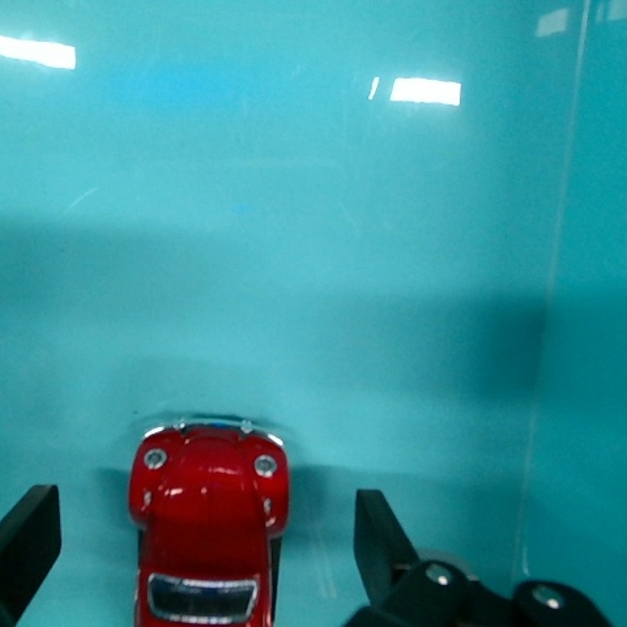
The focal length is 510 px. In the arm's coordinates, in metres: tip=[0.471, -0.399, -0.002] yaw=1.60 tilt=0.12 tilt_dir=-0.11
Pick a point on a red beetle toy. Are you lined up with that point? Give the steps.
Red beetle toy: pixel (207, 516)
Where the gripper would land: (211, 499)
Error right in the image ≈ 0.001 m
Error up in the image ≈ 0.010 m, ignoring height (the point only appears below the landing spot because of the viewpoint)
Image right, in the arm's axes = (cos(yaw), sin(yaw)) = (cos(1.60), sin(1.60)) = (-0.029, 1.000)
Image up, in the arm's axes = (-sin(yaw), cos(yaw)) = (-1.000, -0.029)
Move = error right * image right + error up * image up = 0.001 * (-0.029, 1.000) + 0.010 * (-1.000, -0.029) = (-0.010, 0.001) m
Goal = tip + move = (0.471, -0.399) + (-0.010, 0.001) = (0.461, -0.398) m
Length of the move = sqrt((-0.010)^2 + 0.001^2) = 0.010 m
Lined up (within 0.02 m)? 0.010 < 0.02, so yes
